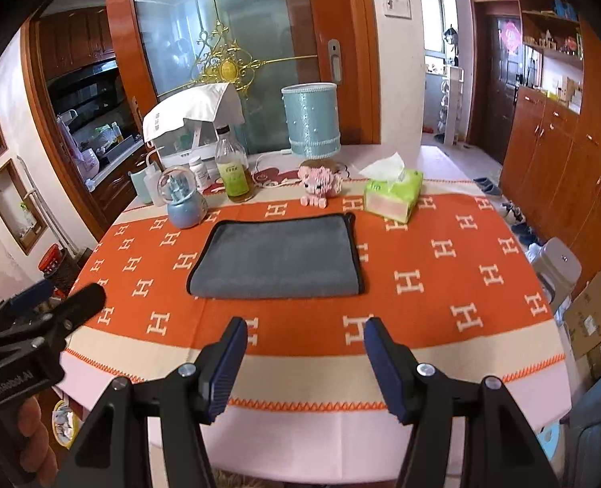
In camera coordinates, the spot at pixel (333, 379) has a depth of 0.28 meters.
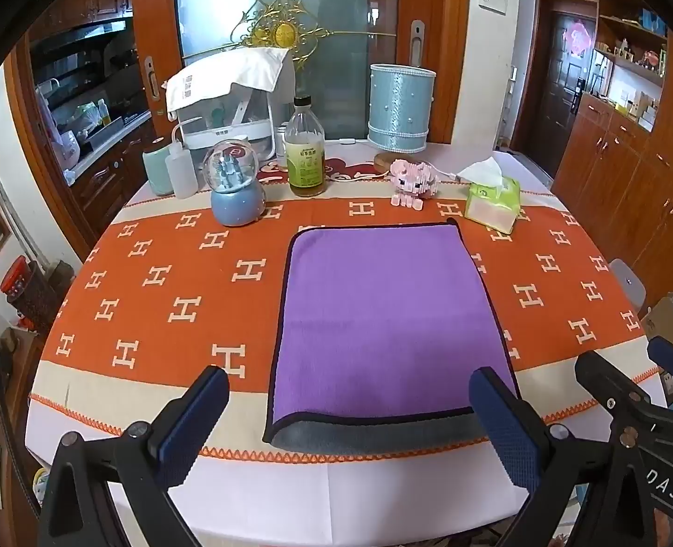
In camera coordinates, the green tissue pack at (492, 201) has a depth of 0.45 meters.
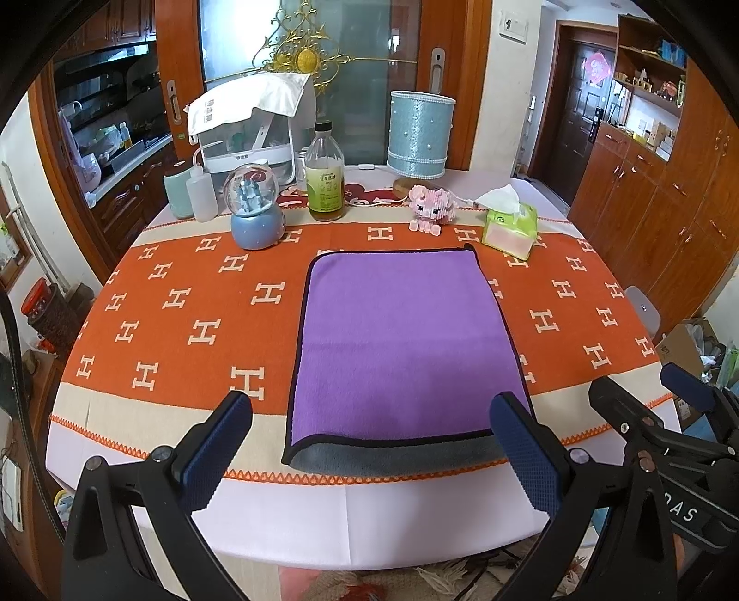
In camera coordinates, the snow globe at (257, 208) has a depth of 0.44 meters.
